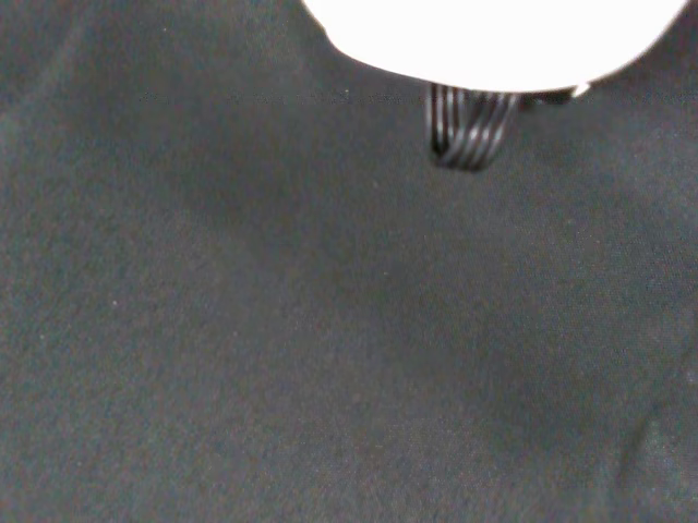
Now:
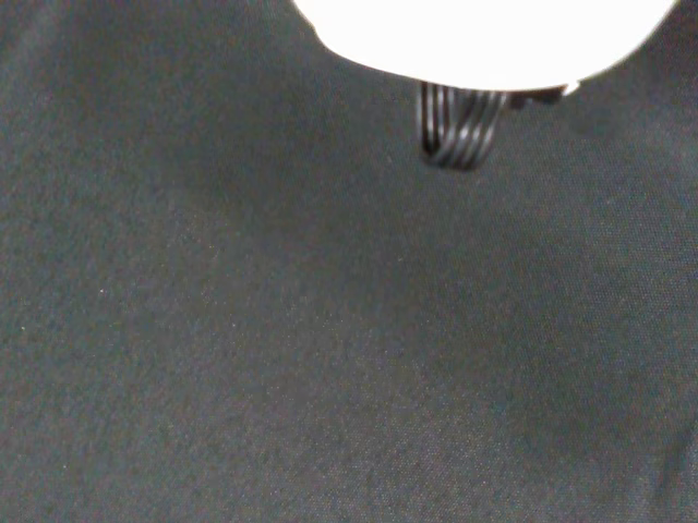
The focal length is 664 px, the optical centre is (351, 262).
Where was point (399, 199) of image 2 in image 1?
[384, 219]
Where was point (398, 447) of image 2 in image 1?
[384, 442]
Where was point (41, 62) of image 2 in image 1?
[60, 96]
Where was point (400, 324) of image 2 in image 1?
[386, 331]
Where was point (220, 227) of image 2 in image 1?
[223, 244]
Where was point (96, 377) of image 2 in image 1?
[109, 382]
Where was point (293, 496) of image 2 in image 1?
[289, 488]
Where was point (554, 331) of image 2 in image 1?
[523, 337]
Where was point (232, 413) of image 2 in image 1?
[234, 413]
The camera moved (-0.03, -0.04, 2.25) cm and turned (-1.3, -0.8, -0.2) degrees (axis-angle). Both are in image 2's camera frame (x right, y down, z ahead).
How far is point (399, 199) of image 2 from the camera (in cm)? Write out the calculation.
In image 1: (384, 219)
Lens distortion: small
Without the rotation = (384, 219) rotated by (1.3, 0.8, 0.2) degrees = (394, 204)
Disparity in x = 394 − 399 = -5 px, too small to triangulate
Depth ≈ 20.3 cm
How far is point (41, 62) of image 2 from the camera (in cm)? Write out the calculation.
In image 1: (60, 96)
Lens distortion: small
Without the rotation = (60, 96) rotated by (1.3, 0.8, 0.2) degrees = (70, 80)
Disparity in x = 70 − 41 = 29 px
Pixels from centre = 70 − 351 = -281 px
Depth = (focal length × move right − pixels from centre × move ahead) ÷ disparity = (664 × (-0.03) − (-281) × 2.25) ÷ 29 = (-19.92 − (-632.25)) ÷ 29 = 612.33 ÷ 29 = 21.1 cm
